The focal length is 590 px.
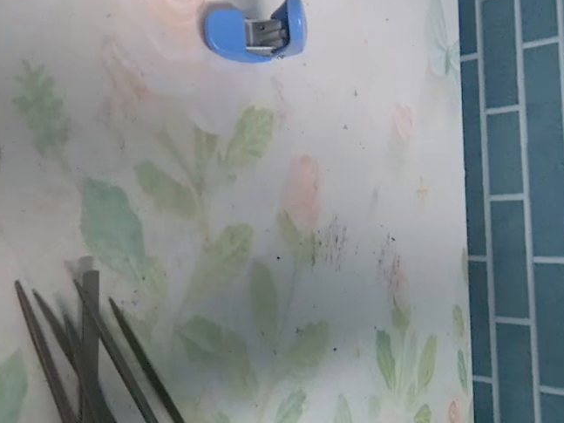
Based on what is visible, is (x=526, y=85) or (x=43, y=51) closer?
(x=43, y=51)

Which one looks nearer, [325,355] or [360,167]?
[325,355]

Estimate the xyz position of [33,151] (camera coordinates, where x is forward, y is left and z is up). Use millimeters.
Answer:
(229, 103, 23)

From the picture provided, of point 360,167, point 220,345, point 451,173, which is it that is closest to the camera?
point 220,345

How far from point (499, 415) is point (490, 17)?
1.386 feet

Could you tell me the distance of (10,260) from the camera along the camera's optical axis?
0.221 m

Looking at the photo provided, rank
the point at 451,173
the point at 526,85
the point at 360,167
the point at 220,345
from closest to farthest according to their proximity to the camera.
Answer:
the point at 220,345 < the point at 360,167 < the point at 451,173 < the point at 526,85

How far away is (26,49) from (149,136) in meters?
0.074

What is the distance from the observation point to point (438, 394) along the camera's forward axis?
59.5cm

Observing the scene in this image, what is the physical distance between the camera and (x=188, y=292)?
306mm

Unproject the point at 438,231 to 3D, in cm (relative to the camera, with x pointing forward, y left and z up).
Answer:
(60.5, -15.0, -1.7)

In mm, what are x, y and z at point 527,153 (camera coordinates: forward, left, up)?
(686, -267, 62)

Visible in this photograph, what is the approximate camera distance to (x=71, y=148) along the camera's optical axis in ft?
0.800

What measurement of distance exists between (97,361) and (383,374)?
293 millimetres

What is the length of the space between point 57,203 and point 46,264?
0.078 feet

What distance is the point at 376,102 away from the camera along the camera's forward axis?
0.495 meters

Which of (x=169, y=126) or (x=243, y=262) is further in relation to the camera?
(x=243, y=262)

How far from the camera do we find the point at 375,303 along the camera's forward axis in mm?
482

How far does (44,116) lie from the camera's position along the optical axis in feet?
0.761

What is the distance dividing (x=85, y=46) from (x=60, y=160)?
0.050 metres

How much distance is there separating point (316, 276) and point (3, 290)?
0.760 ft

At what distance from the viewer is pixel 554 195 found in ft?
2.203

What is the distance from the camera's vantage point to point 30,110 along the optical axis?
8.91 inches
